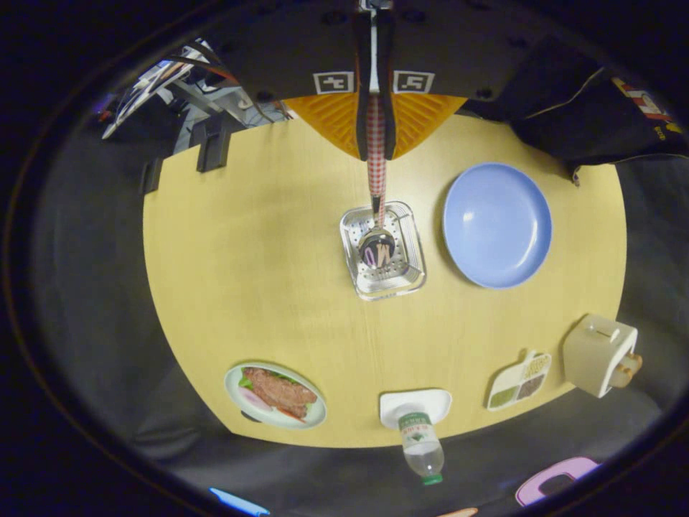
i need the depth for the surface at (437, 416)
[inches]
about 14.0 inches
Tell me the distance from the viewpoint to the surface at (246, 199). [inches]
about 12.5 inches
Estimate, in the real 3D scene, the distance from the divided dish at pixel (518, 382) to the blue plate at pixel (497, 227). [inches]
about 15.0 inches
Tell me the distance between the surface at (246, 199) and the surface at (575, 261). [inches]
about 24.1 inches
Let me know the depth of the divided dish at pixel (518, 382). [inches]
about 12.7 inches
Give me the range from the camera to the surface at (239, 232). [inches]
about 12.9 inches
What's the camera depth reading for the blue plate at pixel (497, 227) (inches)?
about 11.8 inches
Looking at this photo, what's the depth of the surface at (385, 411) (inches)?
about 14.0 inches
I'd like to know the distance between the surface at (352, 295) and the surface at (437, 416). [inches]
about 14.4 inches
